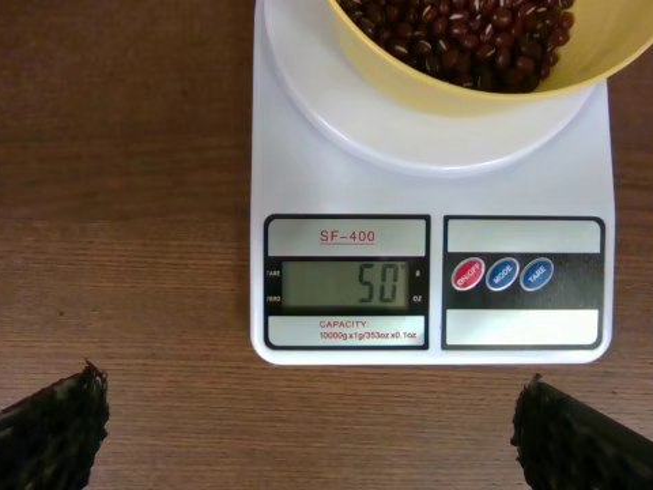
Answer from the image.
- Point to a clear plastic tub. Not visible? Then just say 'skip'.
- skip
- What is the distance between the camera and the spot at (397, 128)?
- Around 170 mm.
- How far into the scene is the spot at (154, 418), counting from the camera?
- 192 mm, roughly.
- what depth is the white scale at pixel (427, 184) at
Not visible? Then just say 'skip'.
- About 184 mm.
